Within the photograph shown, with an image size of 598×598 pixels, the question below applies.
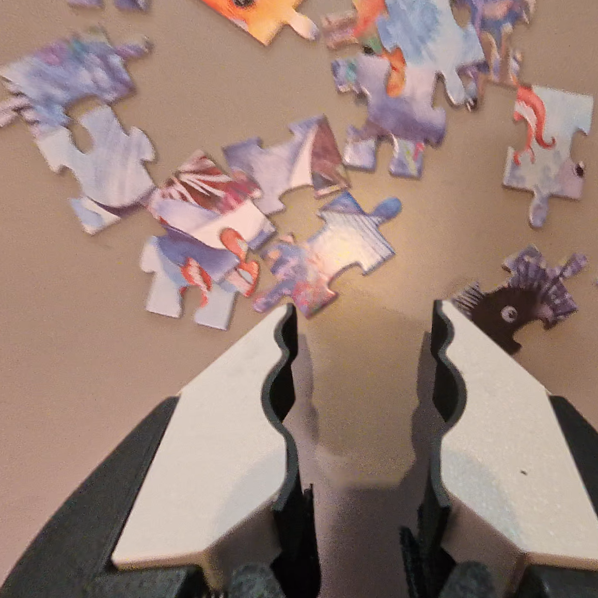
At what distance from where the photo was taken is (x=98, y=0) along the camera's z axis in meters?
0.216

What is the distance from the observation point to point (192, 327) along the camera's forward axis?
183 mm

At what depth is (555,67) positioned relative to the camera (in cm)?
18.3

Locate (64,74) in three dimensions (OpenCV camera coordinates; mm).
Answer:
(-96, -93, 211)

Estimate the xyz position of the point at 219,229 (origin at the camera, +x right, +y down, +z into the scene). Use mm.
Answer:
(-31, -27, 188)

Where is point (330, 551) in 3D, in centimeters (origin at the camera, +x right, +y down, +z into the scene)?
(1.3, 10.3, 15.7)

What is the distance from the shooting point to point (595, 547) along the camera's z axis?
0.170 feet

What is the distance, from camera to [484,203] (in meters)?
0.177

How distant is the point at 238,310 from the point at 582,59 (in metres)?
0.188

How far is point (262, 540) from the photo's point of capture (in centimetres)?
6.7

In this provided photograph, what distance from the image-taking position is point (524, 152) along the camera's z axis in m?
0.177

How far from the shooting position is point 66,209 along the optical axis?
20.1 cm

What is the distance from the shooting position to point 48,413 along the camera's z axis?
18.5 centimetres

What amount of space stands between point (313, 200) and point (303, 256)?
0.025m
